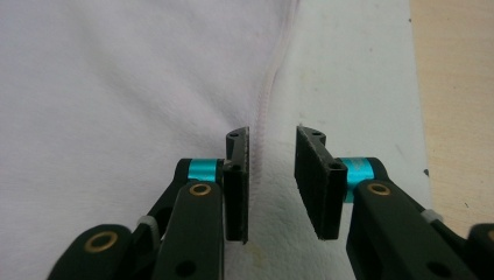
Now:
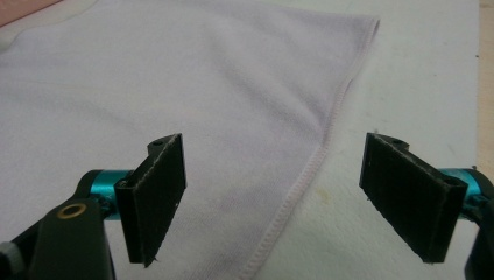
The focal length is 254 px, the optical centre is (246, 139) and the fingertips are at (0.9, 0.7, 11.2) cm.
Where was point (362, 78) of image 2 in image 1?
[291, 62]
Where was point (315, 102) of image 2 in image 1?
[234, 112]
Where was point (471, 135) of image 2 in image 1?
[417, 128]
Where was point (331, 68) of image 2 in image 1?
[251, 54]
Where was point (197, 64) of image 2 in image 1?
[62, 67]
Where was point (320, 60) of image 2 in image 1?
[236, 42]
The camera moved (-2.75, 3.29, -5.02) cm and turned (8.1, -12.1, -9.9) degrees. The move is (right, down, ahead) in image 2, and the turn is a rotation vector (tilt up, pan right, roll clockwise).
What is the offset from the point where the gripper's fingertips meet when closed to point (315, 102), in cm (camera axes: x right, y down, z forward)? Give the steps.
In image 1: (234, 112)
Lens distortion: small
With the camera's turn undone = (234, 112) rotated by (-8.1, 12.1, 9.9) degrees = (290, 151)
Parallax in y = 151 - 102 = 49 px
Pixels from centre = 151 - 139 = 12 px
Depth = (focal length × move down - pixels from centre × move ahead) / parallax = (254 × 3.29 - 12 × (-5.02)) / 49 = (835.66 - (-60.24)) / 49 = 895.9 / 49 = 18.3 cm
Right of the camera = (x - centre x) × depth / focal length = (315 - 246) × 18.3 / 254 = 5.0 cm
Down from the camera = (y - centre y) × depth / focal length = (102 - 139) × 18.3 / 254 = -2.7 cm
Offset = (right, down, depth) - fingertips = (5.0, -2.7, 18.3) - (0.9, 0.7, 11.2) = (4.1, -3.4, 7.1) cm
If I closed now, would that point be between the fingertips? no
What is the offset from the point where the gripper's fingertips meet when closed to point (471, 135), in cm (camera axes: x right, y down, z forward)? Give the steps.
In image 1: (417, 128)
Lens distortion: small
With the camera's turn undone = (417, 128) rotated by (-8.1, 12.1, 9.9) degrees = (508, 207)
Parallax in y = 207 - 135 = 72 px
Pixels from centre = 207 - 139 = 68 px
Depth = (focal length × move down - pixels from centre × move ahead) / parallax = (254 × 3.29 - 68 × (-5.02)) / 72 = (835.66 - (-341.36)) / 72 = 1177.02 / 72 = 16.3 cm
Right of the camera ≈ 14.6 cm
Down from the camera ≈ -0.2 cm
Offset = (right, down, depth) - fingertips = (14.6, -0.2, 16.3) - (0.9, 0.7, 11.2) = (13.7, -0.9, 5.1) cm
If I closed now, would that point be between the fingertips? no
